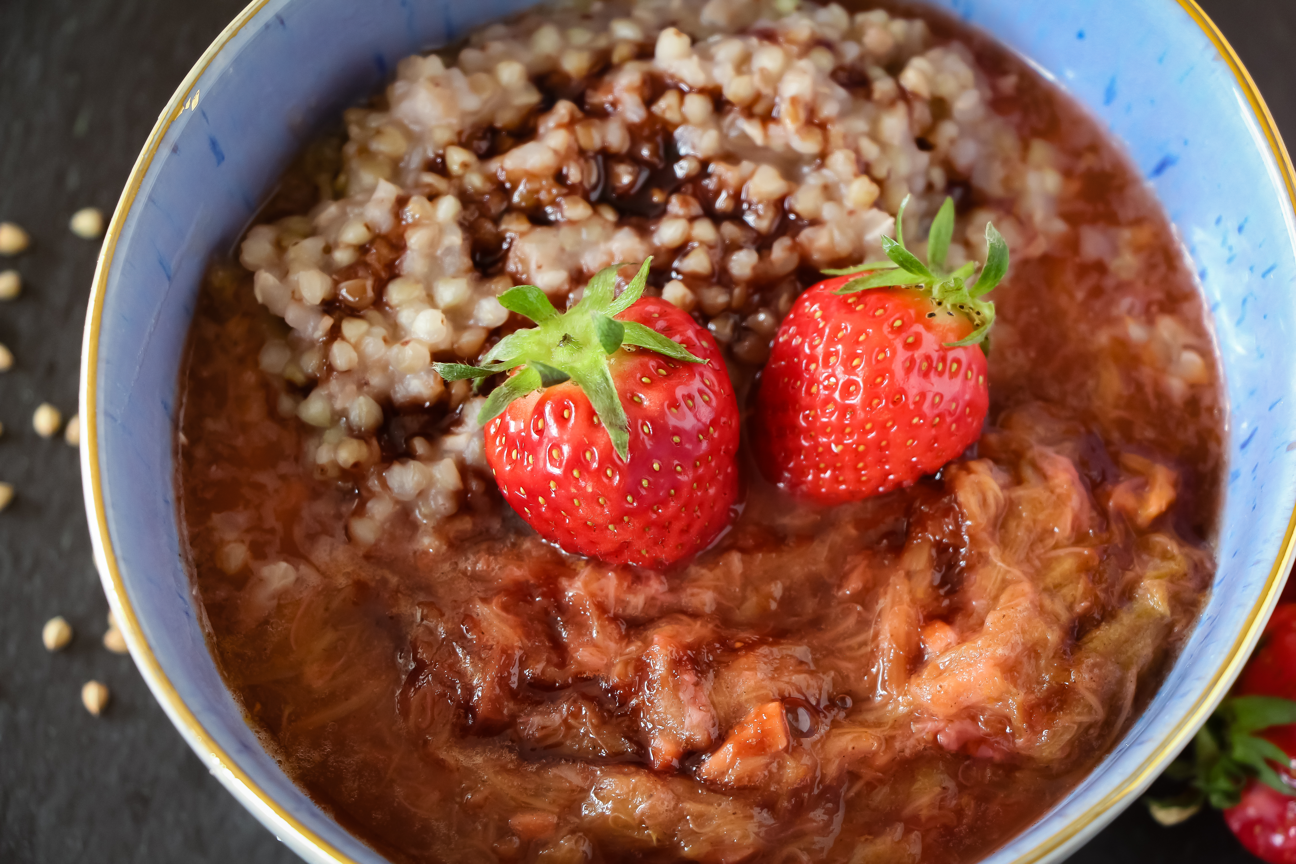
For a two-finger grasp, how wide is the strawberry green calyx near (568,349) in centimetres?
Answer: 3.0 cm
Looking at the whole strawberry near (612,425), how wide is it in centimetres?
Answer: 3.3 cm
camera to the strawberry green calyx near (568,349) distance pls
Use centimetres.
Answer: 21.1 cm
